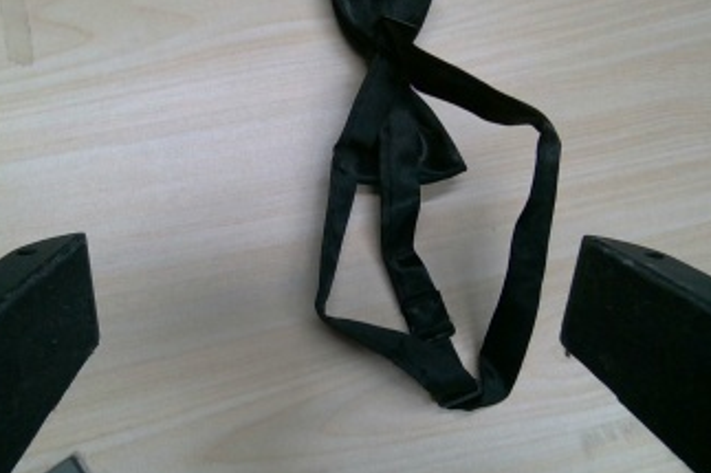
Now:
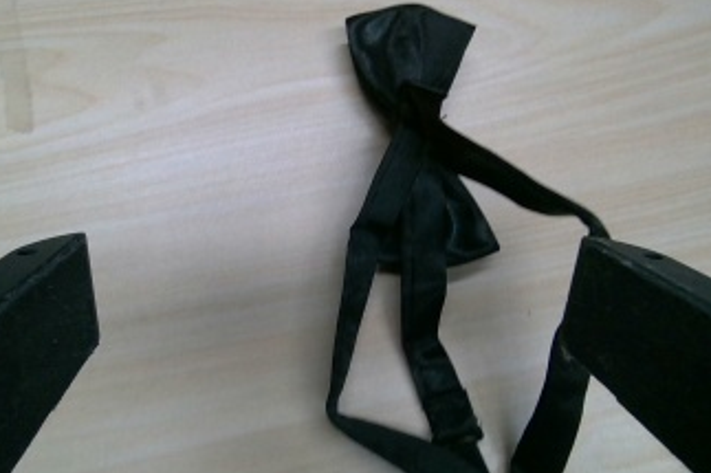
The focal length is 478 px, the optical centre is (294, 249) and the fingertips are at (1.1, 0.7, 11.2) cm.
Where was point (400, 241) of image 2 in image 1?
[378, 162]
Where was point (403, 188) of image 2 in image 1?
[380, 114]
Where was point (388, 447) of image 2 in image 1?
[372, 341]
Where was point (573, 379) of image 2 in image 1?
[530, 274]
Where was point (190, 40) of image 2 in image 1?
out of view
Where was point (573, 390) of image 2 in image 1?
[529, 282]
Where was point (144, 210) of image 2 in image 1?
[141, 136]
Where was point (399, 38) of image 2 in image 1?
out of view
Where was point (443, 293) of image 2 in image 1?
[417, 208]
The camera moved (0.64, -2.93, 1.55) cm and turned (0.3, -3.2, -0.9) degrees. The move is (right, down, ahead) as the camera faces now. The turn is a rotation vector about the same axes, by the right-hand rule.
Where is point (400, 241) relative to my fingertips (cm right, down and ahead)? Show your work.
In image 1: (378, 162)
Lens distortion: small
With the camera's turn undone = (378, 162) rotated by (-0.3, 3.2, 0.9) degrees = (407, 165)
Shift in y = 165 - 241 = -76 px
Pixels from centre = 165 - 249 = -84 px
Depth = (focal length * move down - pixels from centre * move ahead) / shift = (478 * (-2.93) - (-84) * 1.55) / (-76) = (-1400.54 - (-130.2)) / (-76) = -1270.34 / (-76) = 16.7 cm
Right of the camera = (x - centre x) * depth / focal length = (400 - 294) * 16.7 / 478 = 3.7 cm
Down from the camera = (y - centre y) * depth / focal length = (241 - 249) * 16.7 / 478 = -0.3 cm
Offset = (right, down, depth) - fingertips = (3.7, -0.3, 16.7) - (1.1, 0.7, 11.2) = (2.6, -1.0, 5.5) cm
Between the fingers? no
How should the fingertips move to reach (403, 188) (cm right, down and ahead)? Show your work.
In image 1: (380, 114)
Lens distortion: small
With the camera's turn undone = (380, 114) rotated by (-0.3, 3.2, 0.9) degrees = (410, 117)
Shift in y = 117 - 188 = -71 px
Pixels from centre = 117 - 249 = -132 px
Depth = (focal length * move down - pixels from centre * move ahead) / shift = (478 * (-2.93) - (-132) * 1.55) / (-71) = (-1400.54 - (-204.6)) / (-71) = -1195.94 / (-71) = 16.8 cm
Right of the camera = (x - centre x) * depth / focal length = (403 - 294) * 16.8 / 478 = 3.8 cm
Down from the camera = (y - centre y) * depth / focal length = (188 - 249) * 16.8 / 478 = -2.1 cm
Offset = (right, down, depth) - fingertips = (3.8, -2.1, 16.8) - (1.1, 0.7, 11.2) = (2.7, -2.8, 5.6) cm
Between the fingers? no
